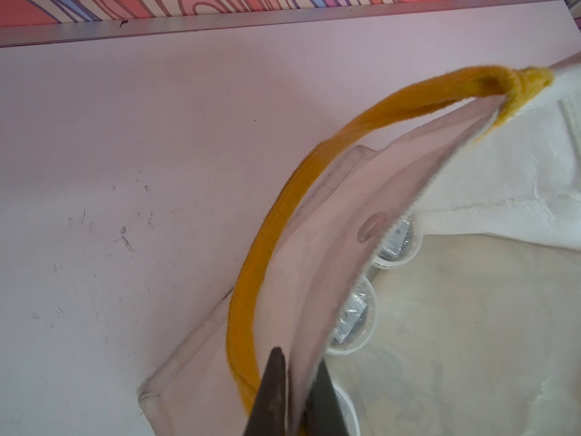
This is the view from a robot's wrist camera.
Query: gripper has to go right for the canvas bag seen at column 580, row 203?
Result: Yes
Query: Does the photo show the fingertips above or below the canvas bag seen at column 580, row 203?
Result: Below
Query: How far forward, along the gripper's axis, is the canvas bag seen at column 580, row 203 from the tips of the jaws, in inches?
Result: 3.6 inches
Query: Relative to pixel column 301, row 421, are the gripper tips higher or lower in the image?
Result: Higher
